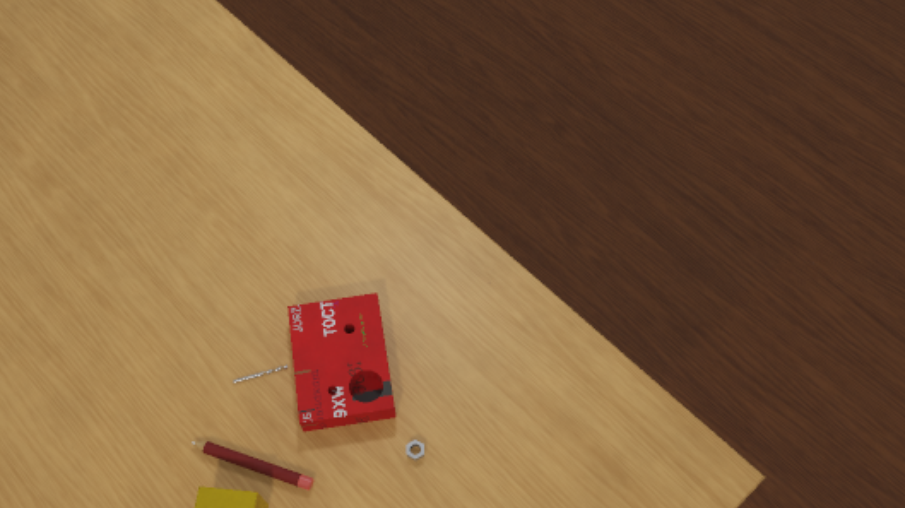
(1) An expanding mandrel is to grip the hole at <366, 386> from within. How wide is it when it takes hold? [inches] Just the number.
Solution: 1.3
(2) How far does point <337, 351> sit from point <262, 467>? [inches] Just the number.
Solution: 5.1
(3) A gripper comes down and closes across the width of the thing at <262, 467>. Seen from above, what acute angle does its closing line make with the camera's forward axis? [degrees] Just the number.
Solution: 18
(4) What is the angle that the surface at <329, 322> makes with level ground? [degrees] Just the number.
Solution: 0
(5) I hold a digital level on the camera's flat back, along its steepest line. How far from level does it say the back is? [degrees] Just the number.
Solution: 29
